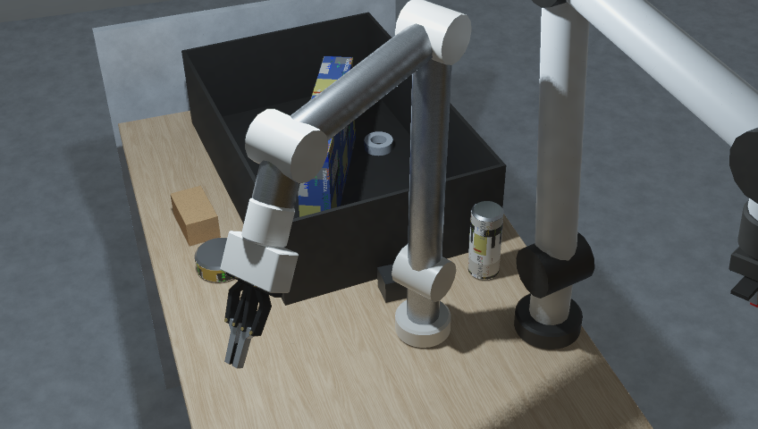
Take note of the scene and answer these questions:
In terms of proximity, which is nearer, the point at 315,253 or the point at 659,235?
the point at 315,253

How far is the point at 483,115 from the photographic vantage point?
12.497 ft

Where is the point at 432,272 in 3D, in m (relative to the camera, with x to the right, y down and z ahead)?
(0.079, 0.086, 1.532)

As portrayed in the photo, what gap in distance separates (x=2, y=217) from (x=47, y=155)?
35.5 centimetres

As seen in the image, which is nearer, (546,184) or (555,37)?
(555,37)

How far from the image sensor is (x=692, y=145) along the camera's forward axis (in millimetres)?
3644

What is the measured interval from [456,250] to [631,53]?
64.8cm

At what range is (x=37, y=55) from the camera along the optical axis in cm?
419.7

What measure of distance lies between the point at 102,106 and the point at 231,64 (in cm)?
195.6

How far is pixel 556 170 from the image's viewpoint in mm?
1441

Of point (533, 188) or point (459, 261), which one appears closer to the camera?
point (459, 261)

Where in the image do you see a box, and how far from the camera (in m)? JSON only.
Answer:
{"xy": [195, 215], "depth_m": 1.807}

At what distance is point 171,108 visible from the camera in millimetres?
2263

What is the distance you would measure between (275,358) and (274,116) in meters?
0.52

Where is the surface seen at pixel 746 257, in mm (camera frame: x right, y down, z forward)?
(407, 48, 1137)

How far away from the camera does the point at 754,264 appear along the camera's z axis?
113.0cm

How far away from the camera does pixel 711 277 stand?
309.5 cm

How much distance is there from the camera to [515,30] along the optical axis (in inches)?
170.05
